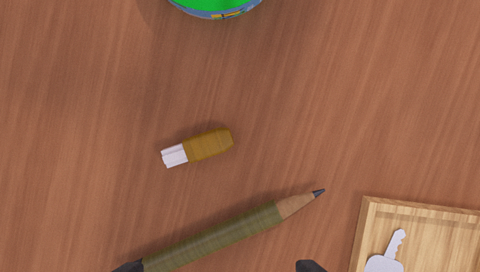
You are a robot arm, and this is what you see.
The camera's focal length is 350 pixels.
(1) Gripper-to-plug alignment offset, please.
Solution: 1.8cm to the left and 2.5cm up.
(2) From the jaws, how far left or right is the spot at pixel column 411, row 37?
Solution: Just about 11.5cm to the right.
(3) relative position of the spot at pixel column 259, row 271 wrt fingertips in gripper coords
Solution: Should be 2.1cm to the right, 6.5cm down and 11.2cm forward.
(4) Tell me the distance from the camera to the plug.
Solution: 21.5cm.
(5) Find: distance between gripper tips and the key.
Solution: Something like 16.0cm.
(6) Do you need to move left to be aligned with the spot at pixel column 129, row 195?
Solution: Yes
